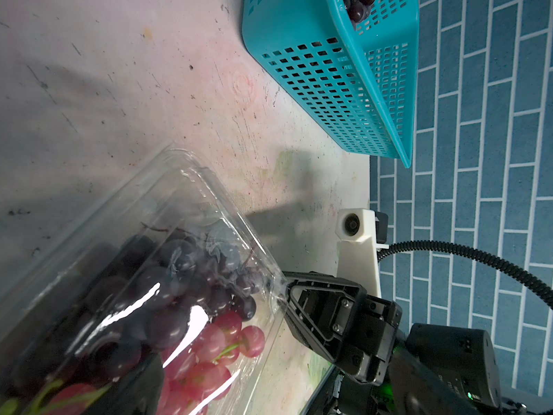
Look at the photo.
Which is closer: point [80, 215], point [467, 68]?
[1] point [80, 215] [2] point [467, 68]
[1] point [80, 215]
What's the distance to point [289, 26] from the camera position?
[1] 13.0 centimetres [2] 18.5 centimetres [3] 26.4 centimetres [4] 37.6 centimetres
[2] 18.5 centimetres
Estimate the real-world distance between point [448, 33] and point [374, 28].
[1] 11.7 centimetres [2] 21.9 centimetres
[2] 21.9 centimetres
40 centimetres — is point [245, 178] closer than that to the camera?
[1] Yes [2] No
[1] Yes
